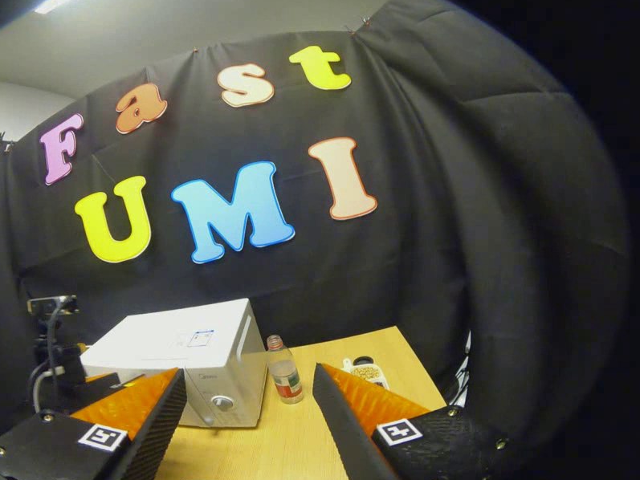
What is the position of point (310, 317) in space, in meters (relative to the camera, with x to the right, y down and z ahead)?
(-0.023, 0.282, 0.800)

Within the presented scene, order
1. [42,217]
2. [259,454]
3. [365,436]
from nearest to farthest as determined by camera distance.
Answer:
1. [365,436]
2. [259,454]
3. [42,217]

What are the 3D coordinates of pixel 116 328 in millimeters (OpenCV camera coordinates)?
(-543, 274, 495)

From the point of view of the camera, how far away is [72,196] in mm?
607

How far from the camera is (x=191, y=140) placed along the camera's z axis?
0.698m

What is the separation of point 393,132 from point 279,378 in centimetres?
88.1

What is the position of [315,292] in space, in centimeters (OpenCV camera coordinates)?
(-1.1, 18.5, 79.3)

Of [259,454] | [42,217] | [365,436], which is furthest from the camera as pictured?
[42,217]

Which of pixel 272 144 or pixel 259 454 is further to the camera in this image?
pixel 272 144

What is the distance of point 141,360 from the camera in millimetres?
353

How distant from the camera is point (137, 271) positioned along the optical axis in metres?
0.698

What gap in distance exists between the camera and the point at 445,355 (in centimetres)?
86.2

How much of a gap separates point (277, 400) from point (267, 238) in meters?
0.515

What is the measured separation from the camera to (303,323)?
0.799 meters

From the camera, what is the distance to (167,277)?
72.0 centimetres

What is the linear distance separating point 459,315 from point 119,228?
1.275 meters

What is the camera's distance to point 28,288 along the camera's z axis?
0.543 m

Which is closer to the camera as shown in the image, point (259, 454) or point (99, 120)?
point (259, 454)

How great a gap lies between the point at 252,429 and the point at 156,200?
0.799m

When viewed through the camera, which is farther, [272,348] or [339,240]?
[339,240]

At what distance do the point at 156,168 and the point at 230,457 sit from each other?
0.944 metres

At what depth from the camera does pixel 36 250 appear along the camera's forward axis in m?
0.557

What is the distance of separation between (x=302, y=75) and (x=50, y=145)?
107.2 cm
